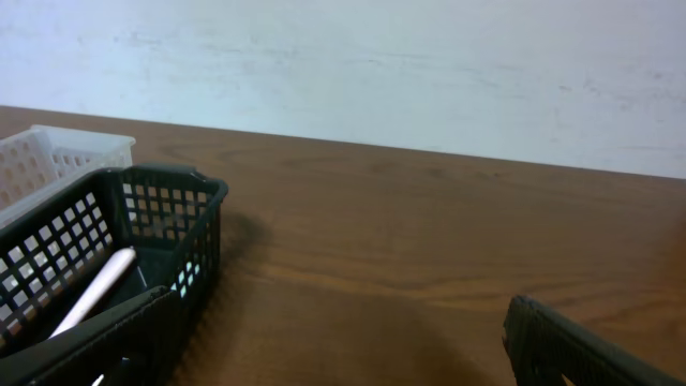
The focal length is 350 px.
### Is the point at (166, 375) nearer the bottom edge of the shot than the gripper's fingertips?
yes

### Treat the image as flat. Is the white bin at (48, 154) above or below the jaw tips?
above

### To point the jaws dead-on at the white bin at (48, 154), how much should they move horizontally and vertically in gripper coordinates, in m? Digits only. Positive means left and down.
[0.311, 0.045]

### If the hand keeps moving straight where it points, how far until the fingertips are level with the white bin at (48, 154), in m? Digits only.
0.274

